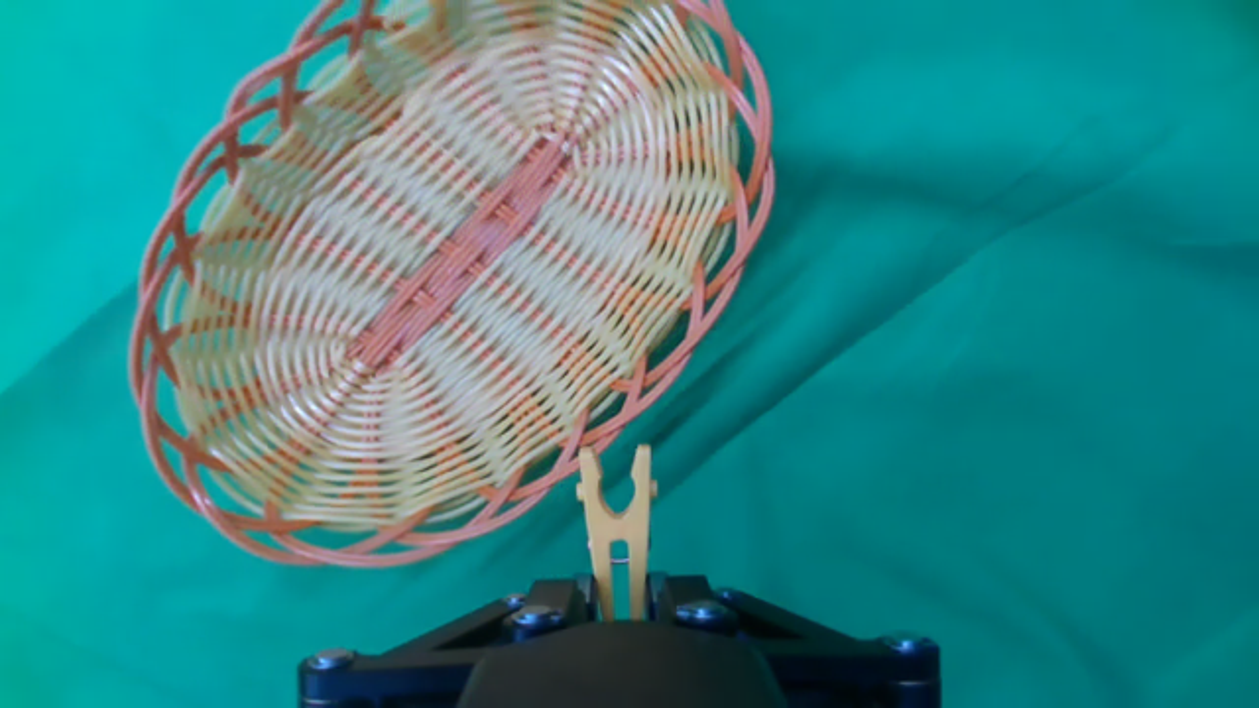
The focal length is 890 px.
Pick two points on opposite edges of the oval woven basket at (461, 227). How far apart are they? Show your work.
Real span ≈ 17.4 cm
Edges: (142, 283), (736, 283)
Apparent span = 736 − 142 = 594 px
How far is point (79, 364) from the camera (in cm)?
29.9
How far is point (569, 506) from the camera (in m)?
0.314
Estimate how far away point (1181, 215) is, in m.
0.316
